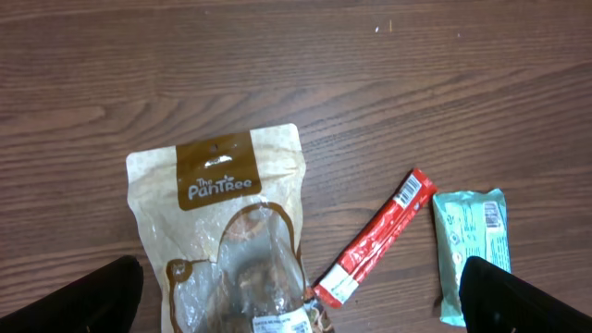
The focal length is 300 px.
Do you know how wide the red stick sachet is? Width-wise, the red stick sachet comes in at 1.2 inches.
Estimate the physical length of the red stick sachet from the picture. From one end to the other, the red stick sachet is roughly 6.2 inches.
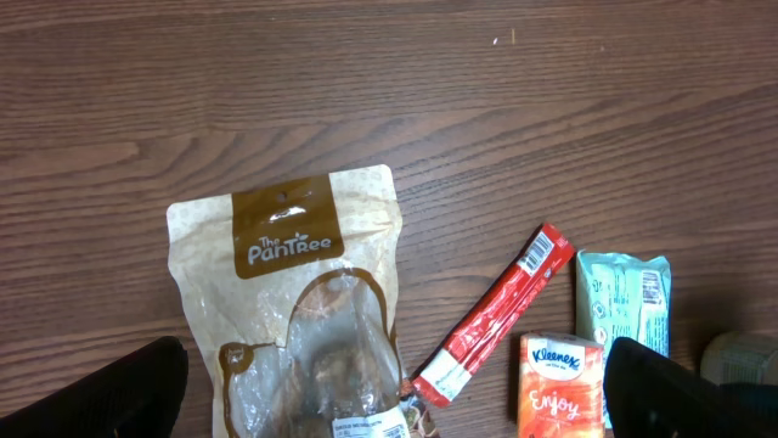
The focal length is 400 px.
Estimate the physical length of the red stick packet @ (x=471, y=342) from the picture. From one end to the other, the red stick packet @ (x=471, y=342) is roughly 6.2 inches.
